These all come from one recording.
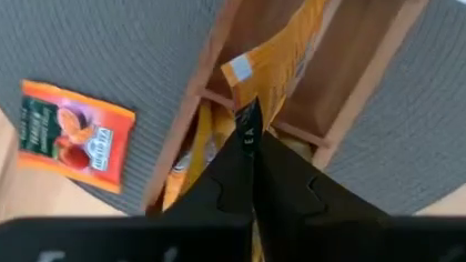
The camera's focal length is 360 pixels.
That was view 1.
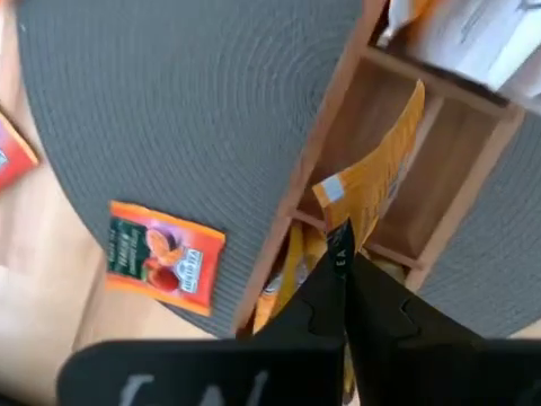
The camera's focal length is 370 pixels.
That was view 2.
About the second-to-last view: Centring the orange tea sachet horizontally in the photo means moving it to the right.
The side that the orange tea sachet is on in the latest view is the left.
